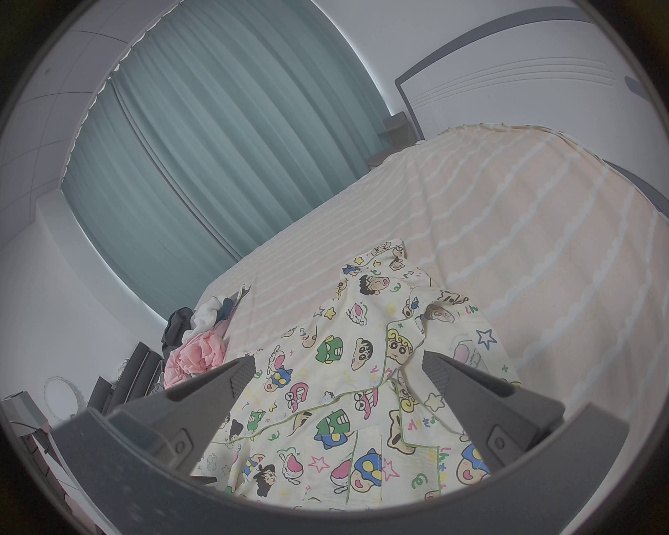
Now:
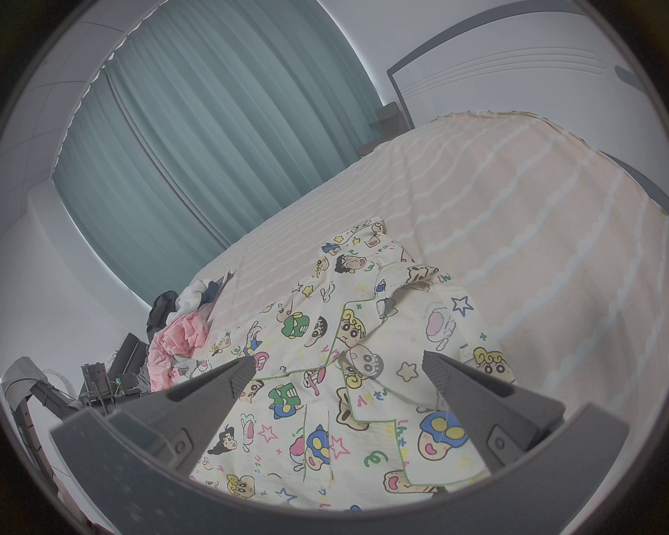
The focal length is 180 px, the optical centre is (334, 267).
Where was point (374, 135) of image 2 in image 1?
[383, 145]
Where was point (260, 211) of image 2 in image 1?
[271, 224]
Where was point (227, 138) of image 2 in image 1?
[237, 151]
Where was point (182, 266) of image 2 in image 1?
[193, 277]
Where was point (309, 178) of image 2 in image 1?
[319, 190]
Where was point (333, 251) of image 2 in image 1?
[354, 272]
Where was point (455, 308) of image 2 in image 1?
[480, 341]
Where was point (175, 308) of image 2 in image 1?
[190, 326]
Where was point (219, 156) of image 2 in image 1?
[229, 169]
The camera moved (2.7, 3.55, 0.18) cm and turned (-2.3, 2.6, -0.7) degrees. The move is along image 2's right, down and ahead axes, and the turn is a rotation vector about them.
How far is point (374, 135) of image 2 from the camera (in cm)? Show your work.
Same point in image 1: (383, 145)
Lens distortion: too large to triangulate
Depth by eye ≈ 125.9 cm
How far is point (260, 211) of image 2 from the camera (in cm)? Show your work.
Same point in image 1: (271, 224)
Lens distortion: small
Without the rotation = (271, 224) rotated by (2.3, -2.6, 0.7) degrees = (262, 215)
Parallax in y = 215 − 211 = 4 px, too small to triangulate
Depth by eye ≈ 138.9 cm
